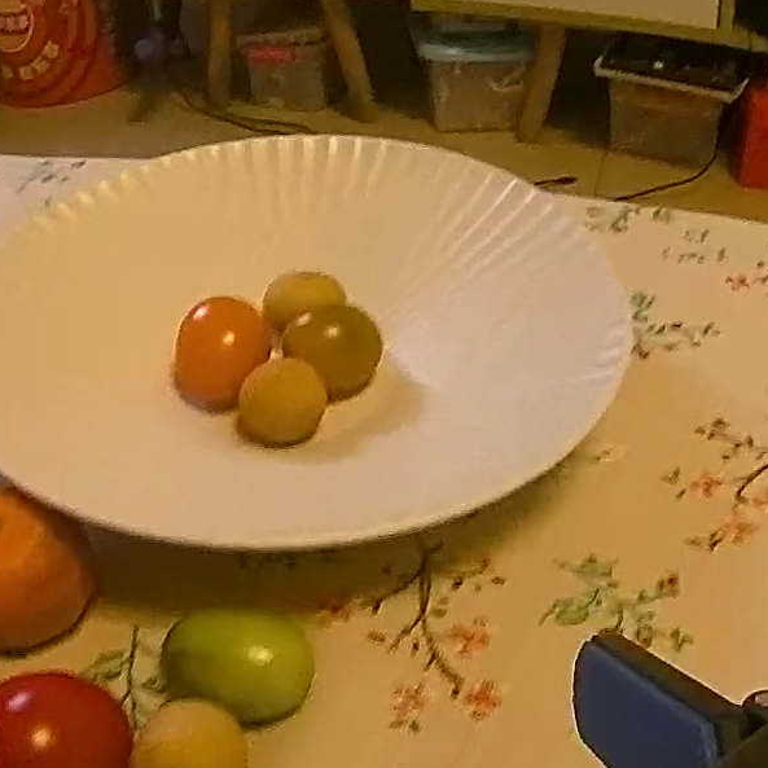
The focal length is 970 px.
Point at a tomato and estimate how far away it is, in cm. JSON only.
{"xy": [48, 741], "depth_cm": 19.7}
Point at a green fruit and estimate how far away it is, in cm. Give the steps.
Position in the image: (242, 659)
Opposite edges: (162, 668), (314, 668)
Span in pixels = 314 − 162 = 152 px
Actual span ≈ 3.6 cm
Depth = focal length × actual span ÷ span in pixels = 970 × 3.6 ÷ 152 = 23.0 cm
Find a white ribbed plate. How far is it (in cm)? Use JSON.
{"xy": [508, 332], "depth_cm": 29.9}
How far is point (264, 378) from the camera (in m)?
0.286
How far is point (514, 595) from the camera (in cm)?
24.5
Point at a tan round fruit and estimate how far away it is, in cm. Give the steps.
Position in the image: (192, 747)
Opposite edges: (131, 760), (246, 760)
Span in pixels = 246 − 131 = 115 px
Actual span ≈ 2.5 cm
Depth = focal length × actual span ÷ span in pixels = 970 × 2.5 ÷ 115 = 21.1 cm
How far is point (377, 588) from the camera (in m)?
0.252
